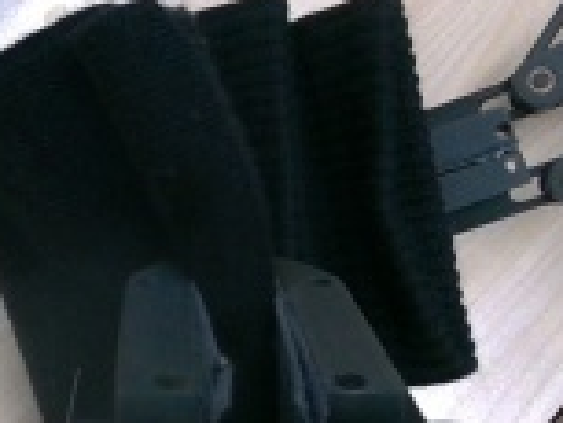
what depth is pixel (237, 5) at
around 15.3 cm

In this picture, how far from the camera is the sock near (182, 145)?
around 10.1 cm

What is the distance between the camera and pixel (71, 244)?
around 11.8 cm

